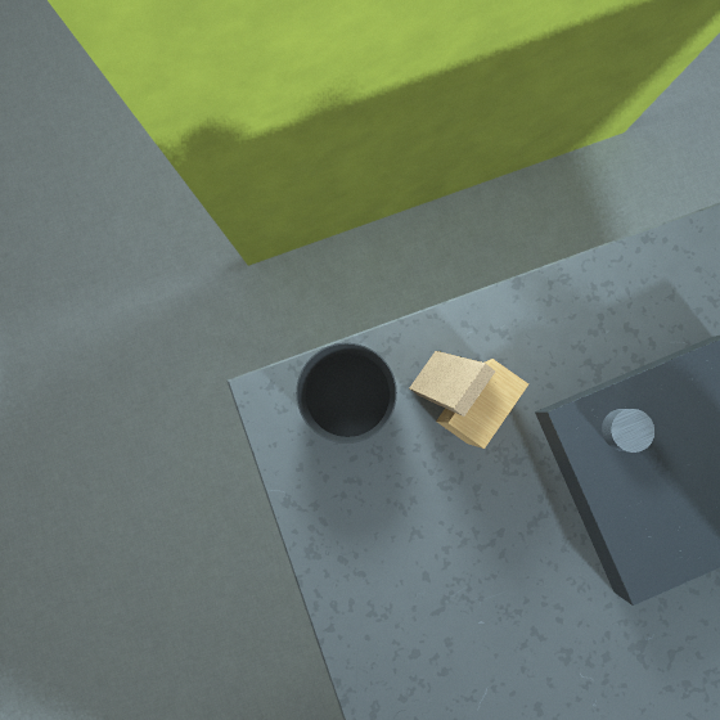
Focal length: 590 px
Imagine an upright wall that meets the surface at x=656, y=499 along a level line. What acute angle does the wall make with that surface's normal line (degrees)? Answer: roughly 0°
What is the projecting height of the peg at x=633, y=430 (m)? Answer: roughly 0.019 m
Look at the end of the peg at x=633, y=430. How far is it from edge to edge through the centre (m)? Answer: roughly 0.036 m
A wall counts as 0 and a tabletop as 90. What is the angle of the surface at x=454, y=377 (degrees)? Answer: roughly 20°
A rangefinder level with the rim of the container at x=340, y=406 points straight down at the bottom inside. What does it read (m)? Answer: roughly 0.056 m
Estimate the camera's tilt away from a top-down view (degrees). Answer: roughly 5°
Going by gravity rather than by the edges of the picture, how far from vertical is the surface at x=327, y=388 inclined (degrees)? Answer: roughly 90°
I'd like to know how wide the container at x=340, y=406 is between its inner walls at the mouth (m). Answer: roughly 0.081 m
